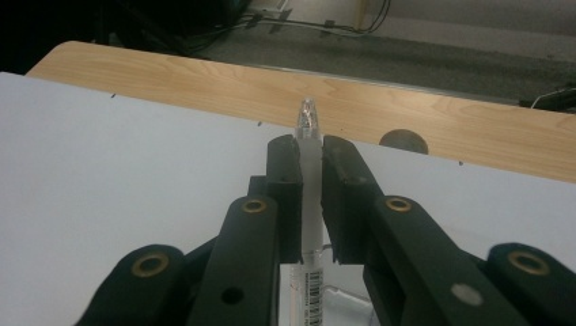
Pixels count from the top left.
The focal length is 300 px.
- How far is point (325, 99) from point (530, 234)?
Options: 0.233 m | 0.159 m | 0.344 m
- 0.233 m
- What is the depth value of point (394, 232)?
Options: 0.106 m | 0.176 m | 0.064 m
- 0.064 m
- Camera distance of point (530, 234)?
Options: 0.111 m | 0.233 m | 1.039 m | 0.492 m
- 0.233 m
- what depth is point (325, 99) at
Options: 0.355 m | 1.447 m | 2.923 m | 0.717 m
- 0.355 m
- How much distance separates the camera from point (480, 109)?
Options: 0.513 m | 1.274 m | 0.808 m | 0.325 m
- 0.325 m
